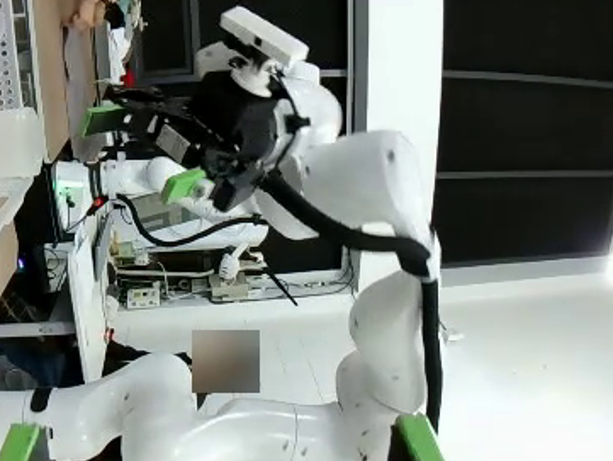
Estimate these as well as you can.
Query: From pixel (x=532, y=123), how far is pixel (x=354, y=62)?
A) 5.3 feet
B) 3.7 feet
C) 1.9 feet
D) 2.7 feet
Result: A)
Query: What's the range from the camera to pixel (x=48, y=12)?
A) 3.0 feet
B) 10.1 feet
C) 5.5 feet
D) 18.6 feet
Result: C)
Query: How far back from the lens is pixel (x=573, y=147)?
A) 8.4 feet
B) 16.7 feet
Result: B)
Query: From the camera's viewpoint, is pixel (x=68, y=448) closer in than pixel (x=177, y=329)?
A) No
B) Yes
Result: B)
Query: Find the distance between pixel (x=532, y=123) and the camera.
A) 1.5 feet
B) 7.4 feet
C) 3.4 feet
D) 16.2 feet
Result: D)
